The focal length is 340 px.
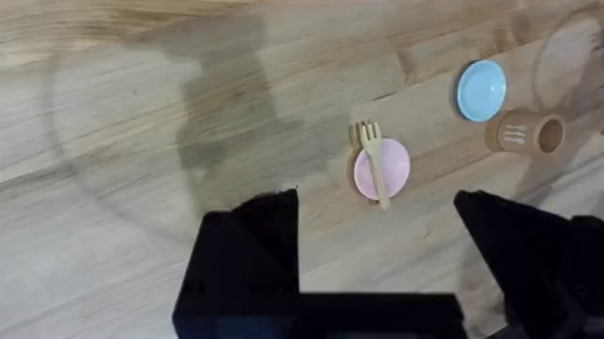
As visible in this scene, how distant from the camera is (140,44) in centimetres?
33.1

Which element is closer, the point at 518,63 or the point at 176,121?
the point at 176,121

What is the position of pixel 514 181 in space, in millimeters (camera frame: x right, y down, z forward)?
(328, 13, 523)

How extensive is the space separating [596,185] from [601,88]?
0.164 meters

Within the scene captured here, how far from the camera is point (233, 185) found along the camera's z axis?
0.389 m

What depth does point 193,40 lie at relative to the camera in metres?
0.345

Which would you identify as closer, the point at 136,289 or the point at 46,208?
the point at 46,208

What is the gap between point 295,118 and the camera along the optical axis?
0.394 meters

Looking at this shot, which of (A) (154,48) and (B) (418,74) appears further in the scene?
(B) (418,74)

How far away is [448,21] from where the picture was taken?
0.429 m

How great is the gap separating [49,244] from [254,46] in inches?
11.37

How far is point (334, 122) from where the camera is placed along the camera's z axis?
1.347 feet

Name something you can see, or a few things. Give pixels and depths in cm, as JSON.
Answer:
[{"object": "pink plate", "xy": [395, 166], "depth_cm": 44.2}]

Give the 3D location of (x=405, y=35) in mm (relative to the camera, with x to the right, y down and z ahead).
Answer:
(128, -166, 415)

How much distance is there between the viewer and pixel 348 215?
17.49 inches

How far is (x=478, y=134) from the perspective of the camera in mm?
482

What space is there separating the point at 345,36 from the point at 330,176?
0.164m

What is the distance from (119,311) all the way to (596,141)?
0.736 meters
